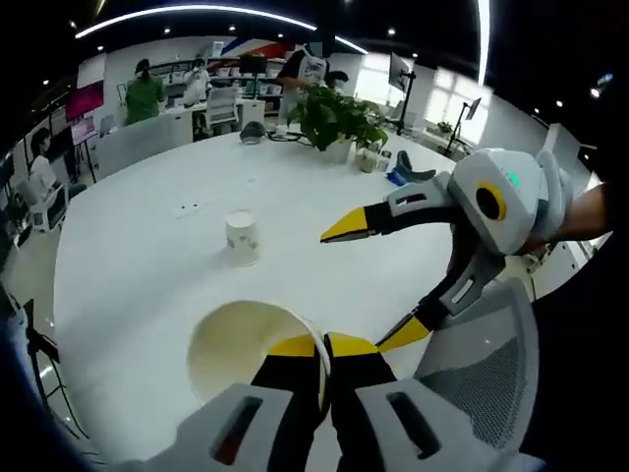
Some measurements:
The single cup sits 33.5cm from the camera.
From one end to the other, the single cup is roughly 10.0cm.
